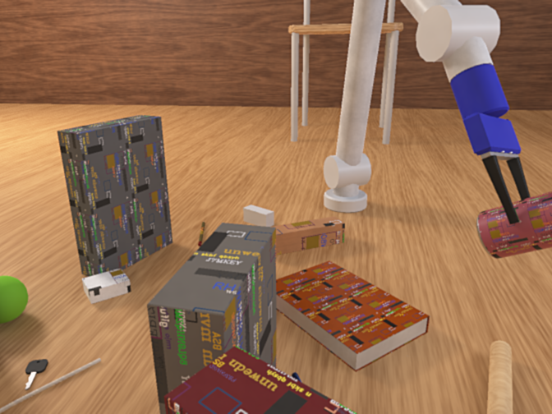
### Which of the two, pixel (213, 140) or the book located at (348, 314), is further from the camera?
pixel (213, 140)

### I'm trying to tell which is farther from the camera, pixel (166, 203) or the box located at (106, 285).
pixel (166, 203)

### How far away from the viewer does pixel (71, 125) sit in m? No need to be exact. Just the number.
2.34

### What's the depth to pixel (146, 388) in m? No need to be exact. Just the number.
0.54

